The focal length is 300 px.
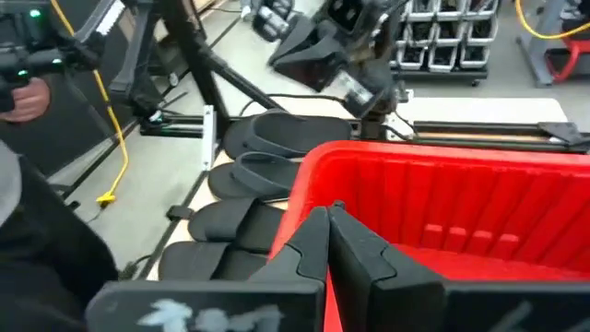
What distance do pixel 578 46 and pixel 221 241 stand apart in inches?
95.24

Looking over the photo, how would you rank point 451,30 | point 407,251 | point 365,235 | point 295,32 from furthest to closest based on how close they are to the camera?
1. point 451,30
2. point 407,251
3. point 295,32
4. point 365,235

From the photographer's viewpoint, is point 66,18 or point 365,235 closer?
point 365,235

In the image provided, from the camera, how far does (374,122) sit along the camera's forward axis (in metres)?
0.58

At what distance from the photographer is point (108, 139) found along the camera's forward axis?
95.31 inches

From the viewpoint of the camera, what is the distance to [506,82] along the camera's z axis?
6.890ft

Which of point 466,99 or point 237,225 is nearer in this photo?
point 237,225

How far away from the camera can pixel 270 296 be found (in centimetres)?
3.4

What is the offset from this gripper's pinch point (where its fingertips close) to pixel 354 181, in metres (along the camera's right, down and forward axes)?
(0.068, -0.001, 0.289)

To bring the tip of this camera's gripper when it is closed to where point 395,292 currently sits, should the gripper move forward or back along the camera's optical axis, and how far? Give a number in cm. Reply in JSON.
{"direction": "back", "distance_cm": 6.0}

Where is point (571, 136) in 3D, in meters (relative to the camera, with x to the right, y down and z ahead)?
(0.529, -0.062, 0.564)

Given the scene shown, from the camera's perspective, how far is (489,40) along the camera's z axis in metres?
1.93

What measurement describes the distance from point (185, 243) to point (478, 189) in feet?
1.49

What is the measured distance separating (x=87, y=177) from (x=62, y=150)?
31.2 cm

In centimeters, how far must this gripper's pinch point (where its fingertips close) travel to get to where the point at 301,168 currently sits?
26.0

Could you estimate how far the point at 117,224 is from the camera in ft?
5.80

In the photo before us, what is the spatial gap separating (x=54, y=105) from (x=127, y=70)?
1885mm

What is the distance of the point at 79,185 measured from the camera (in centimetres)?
209.4

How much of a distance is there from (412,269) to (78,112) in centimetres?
276.7

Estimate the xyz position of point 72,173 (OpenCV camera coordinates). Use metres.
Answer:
(-1.655, 0.040, 2.185)

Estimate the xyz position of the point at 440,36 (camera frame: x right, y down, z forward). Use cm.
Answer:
(98.8, -89.9, 201.0)

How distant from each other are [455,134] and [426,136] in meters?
0.07

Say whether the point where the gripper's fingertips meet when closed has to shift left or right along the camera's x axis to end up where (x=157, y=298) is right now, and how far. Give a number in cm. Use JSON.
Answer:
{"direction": "left", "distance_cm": 2.7}

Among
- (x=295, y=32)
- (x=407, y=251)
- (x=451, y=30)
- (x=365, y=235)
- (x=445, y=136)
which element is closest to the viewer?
(x=365, y=235)

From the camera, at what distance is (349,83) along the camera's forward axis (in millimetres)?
336

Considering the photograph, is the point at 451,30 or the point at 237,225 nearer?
the point at 237,225

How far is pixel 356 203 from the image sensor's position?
16.76 inches
